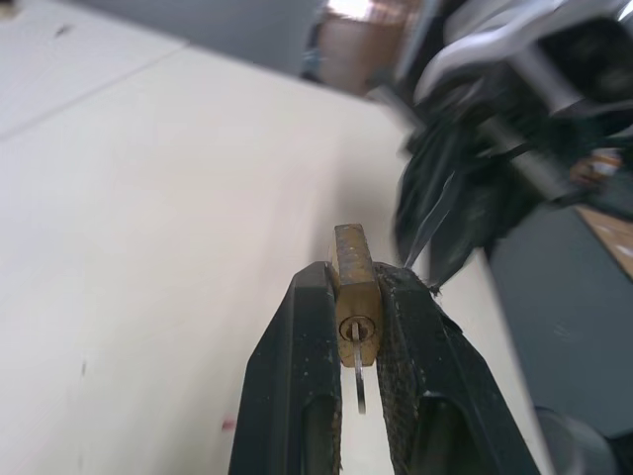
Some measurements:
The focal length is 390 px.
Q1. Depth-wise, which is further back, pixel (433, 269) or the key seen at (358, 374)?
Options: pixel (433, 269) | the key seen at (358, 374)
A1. pixel (433, 269)

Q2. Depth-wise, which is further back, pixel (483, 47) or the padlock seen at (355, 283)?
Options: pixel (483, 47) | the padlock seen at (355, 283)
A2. pixel (483, 47)

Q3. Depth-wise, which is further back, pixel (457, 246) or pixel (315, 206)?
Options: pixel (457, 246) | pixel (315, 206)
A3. pixel (315, 206)

